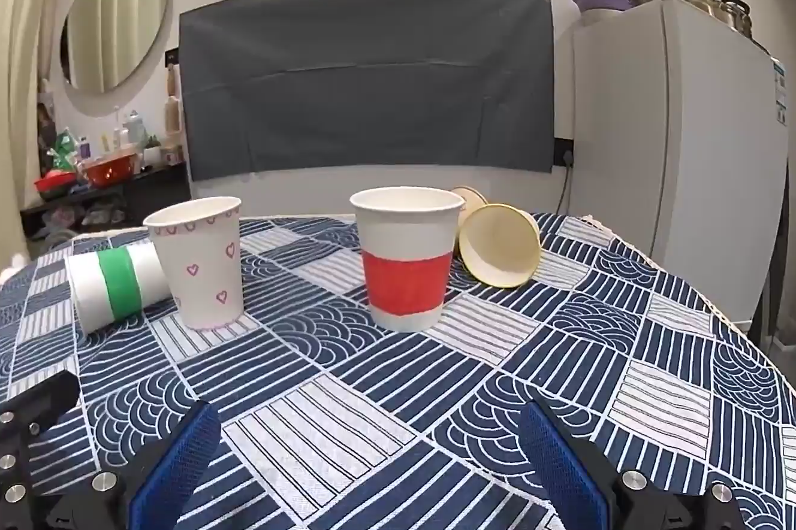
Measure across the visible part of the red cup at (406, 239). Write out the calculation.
True size ≈ 10.7 cm
Edge pixels: (406, 186), (406, 332)
Size in the image = 332 - 186 = 146 px
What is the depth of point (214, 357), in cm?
23.6
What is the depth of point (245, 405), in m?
0.195
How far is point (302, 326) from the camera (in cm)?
27.1
